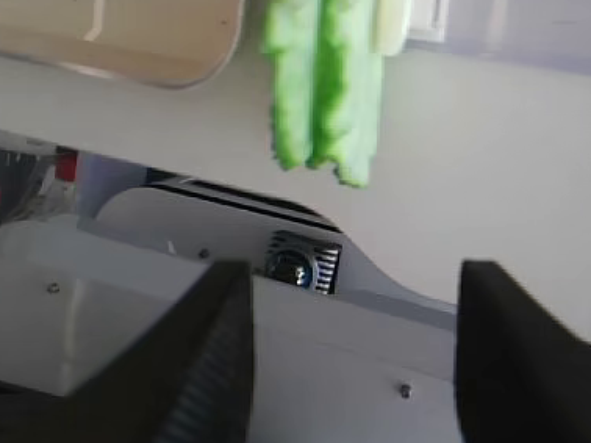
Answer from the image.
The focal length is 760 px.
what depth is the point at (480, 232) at Maybe 29 cm.
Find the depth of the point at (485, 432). The camera is 10 cm from the point at (485, 432).
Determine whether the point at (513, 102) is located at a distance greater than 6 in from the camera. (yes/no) yes
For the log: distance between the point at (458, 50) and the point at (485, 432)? I get 20 cm.
